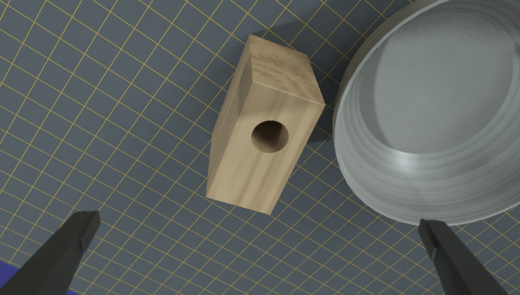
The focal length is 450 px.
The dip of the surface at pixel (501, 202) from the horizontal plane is 86°.
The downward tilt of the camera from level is 59°.
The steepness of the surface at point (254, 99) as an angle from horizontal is 0°.
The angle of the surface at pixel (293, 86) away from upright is 0°.
